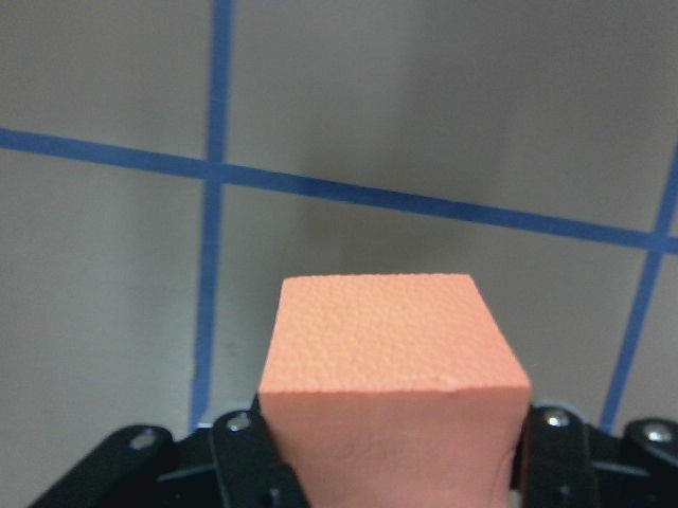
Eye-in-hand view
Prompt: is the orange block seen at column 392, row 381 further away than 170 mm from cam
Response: no

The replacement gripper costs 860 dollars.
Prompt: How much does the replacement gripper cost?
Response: The replacement gripper costs 860 dollars.

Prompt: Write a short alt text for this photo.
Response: A robot gripper holds an orange block above a pale surface marked with blue lines.

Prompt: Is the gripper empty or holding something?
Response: Holding something

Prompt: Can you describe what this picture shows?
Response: A close-up view from above shows a salmon-orange block held between black gripper fingers, with a pale surface crossed by blue lines behind it.

